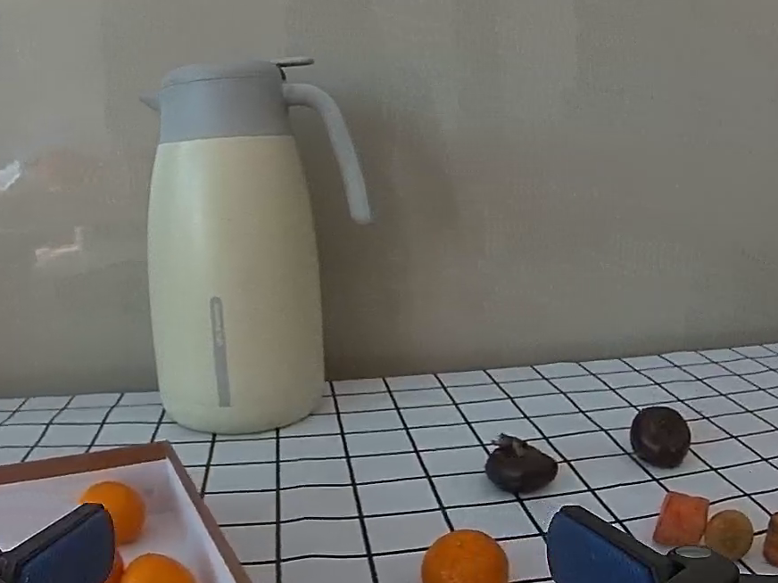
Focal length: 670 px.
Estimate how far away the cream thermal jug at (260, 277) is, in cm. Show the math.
Real size ~ 26.9 cm
Edges: (252, 62), (267, 428)
Size in the image = sqrt((267 - 252)**2 + (428 - 62)**2) = 366 px
Depth = focal length * real size / size in the image = 670 * 26.9 / 366 = 49.2 cm
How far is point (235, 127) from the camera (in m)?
0.451
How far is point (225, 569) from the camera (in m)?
0.263
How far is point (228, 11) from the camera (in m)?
0.547
